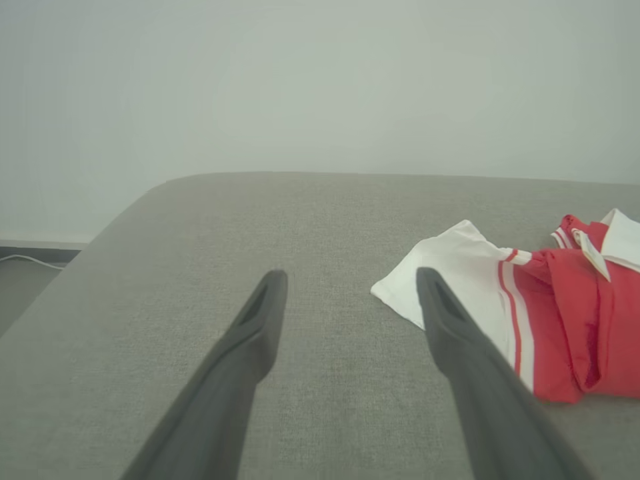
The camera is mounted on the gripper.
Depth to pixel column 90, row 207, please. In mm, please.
About 840mm.
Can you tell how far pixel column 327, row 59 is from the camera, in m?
Looks like 0.588m.
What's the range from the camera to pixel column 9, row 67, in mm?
667mm.
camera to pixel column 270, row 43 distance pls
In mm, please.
About 587mm.
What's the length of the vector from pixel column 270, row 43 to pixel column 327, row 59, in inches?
Just about 3.9in.
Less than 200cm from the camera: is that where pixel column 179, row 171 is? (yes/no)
Yes
